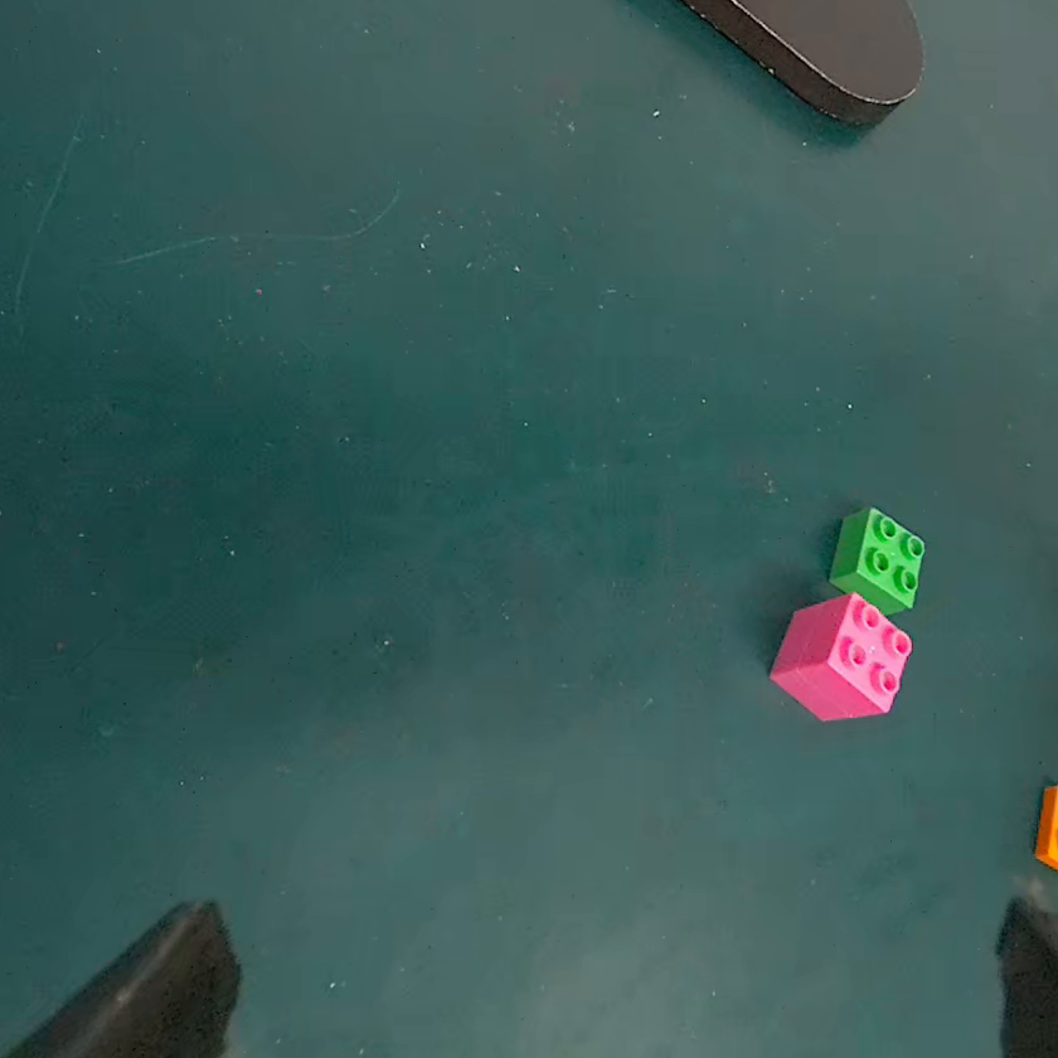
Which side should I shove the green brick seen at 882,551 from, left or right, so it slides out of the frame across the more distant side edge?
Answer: right
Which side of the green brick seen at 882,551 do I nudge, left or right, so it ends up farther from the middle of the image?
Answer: left
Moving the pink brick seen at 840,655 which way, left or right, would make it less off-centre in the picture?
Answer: left
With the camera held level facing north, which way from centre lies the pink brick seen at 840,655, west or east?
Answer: east
